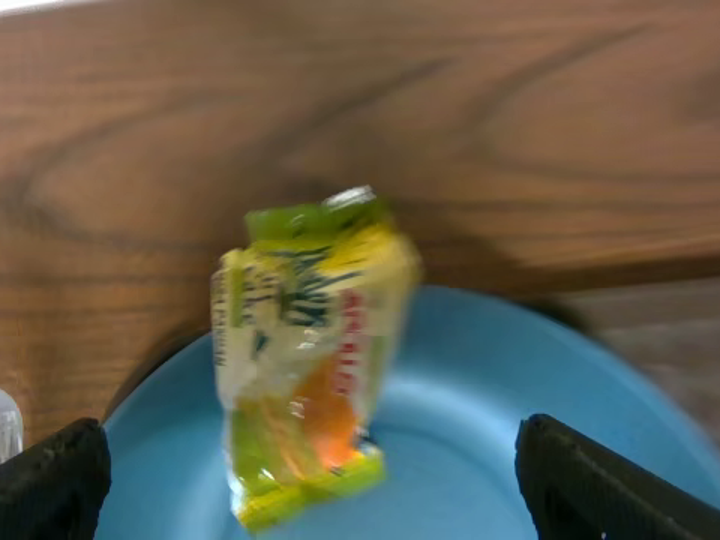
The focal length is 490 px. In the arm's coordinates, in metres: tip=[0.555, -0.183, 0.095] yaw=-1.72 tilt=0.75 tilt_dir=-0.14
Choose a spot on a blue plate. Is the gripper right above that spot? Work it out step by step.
Blue plate: pixel (492, 365)
Spot straight below the gripper: (307, 435)
Gap right in the image ≈ 0.062 m
Gap up in the image ≈ 0.021 m
Image right, in the arm's axes = (cos(yaw), sin(yaw)) = (cos(-1.72), sin(-1.72)) = (-0.149, -0.989)
Image up, in the arm's axes = (-sin(yaw), cos(yaw)) = (0.989, -0.149)
Move = gap right · image right + gap up · image up = 0.062 · (-0.149, -0.989) + 0.021 · (0.989, -0.149) = (0.012, -0.064) m
Target = tip + move = (0.555, -0.183) + (0.012, -0.064) = (0.567, -0.247) m
Length of the move = √(0.012² + (-0.064)²) = 0.065 m
Lined up (within 0.02 m)? 0.065 ≥ 0.02, so no
